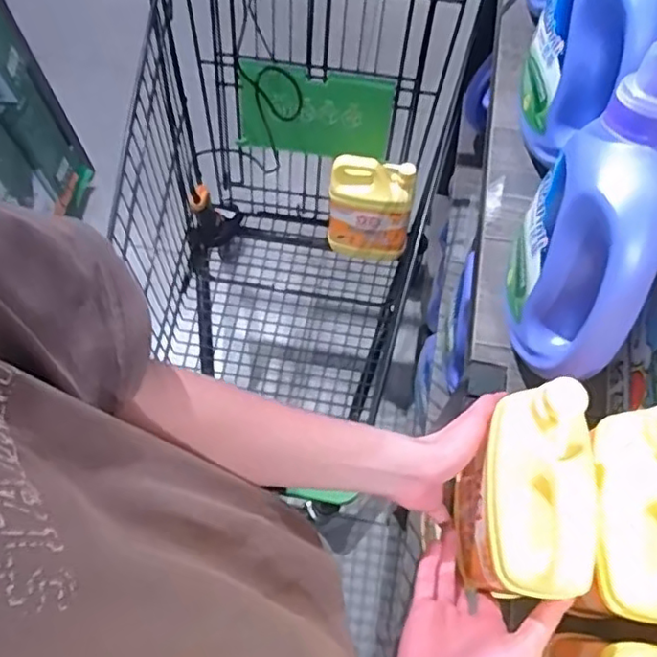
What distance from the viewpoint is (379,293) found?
3.840 ft

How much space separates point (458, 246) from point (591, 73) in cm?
49.0

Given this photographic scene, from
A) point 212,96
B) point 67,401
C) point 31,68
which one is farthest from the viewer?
point 31,68

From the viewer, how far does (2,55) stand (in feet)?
3.954

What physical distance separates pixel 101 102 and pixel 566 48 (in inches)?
60.40

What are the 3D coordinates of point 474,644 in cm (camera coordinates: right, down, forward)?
(10.1, 21.8, 43.7)

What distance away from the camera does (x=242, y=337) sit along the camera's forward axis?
1125 mm

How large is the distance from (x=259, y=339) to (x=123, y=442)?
0.792 metres

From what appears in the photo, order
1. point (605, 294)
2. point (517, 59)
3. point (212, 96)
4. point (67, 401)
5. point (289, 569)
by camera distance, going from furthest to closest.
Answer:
point (212, 96) → point (517, 59) → point (605, 294) → point (289, 569) → point (67, 401)

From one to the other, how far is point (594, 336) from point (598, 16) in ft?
1.059

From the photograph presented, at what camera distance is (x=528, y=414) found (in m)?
0.469

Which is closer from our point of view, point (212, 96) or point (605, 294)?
point (605, 294)

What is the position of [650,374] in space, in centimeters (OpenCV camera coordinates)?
(29.8, 4.3, 58.5)

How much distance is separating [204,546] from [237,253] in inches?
35.90

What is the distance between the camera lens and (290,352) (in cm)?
111.5

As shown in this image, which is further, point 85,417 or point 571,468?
point 571,468

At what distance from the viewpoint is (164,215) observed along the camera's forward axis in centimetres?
100.6

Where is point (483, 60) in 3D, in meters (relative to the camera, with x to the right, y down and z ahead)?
(0.253, -0.437, 1.034)

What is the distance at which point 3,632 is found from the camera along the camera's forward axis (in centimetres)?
19.2

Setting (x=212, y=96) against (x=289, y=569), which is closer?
(x=289, y=569)

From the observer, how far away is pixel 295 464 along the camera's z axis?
0.463m

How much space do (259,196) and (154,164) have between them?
27.4 cm

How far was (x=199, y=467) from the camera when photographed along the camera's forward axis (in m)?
0.401
